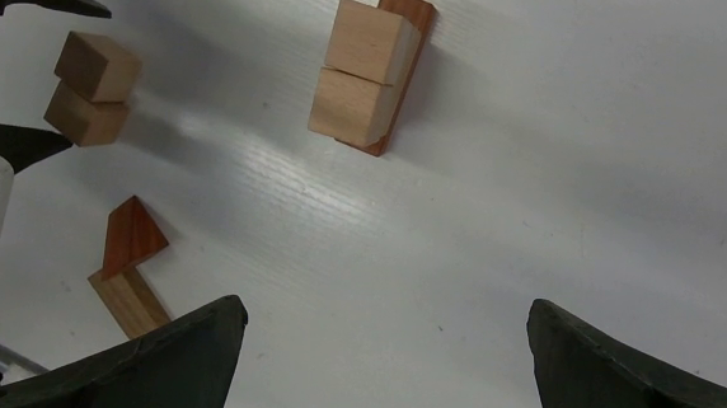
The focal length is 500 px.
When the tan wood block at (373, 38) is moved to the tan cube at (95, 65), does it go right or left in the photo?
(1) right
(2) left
2
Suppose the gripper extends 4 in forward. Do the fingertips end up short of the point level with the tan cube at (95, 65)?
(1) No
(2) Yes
2
